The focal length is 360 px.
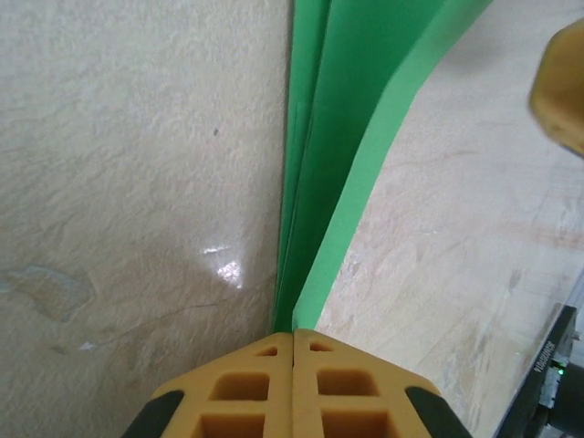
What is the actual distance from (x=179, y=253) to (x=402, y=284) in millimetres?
98

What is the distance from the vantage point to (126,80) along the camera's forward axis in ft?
0.211

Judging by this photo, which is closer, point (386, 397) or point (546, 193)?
point (386, 397)

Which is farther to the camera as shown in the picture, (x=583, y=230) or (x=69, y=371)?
(x=583, y=230)

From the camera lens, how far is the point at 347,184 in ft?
0.351

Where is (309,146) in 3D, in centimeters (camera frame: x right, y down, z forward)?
(0.6, -1.9, 9.7)

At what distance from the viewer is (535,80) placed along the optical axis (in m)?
0.077

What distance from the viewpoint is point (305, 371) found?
0.229ft

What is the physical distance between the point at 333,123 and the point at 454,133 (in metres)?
0.080

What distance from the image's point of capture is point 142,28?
65 mm

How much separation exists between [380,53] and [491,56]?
9.5cm

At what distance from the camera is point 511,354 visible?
27.5 cm

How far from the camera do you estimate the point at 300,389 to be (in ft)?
0.208

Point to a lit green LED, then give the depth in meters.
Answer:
(560,371), 0.330 meters

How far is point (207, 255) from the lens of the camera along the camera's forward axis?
8.2 centimetres

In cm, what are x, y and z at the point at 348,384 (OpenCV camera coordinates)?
(1.2, 3.5, 7.3)

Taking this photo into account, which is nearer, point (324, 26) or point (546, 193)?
point (324, 26)

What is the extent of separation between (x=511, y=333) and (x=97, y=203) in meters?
0.299
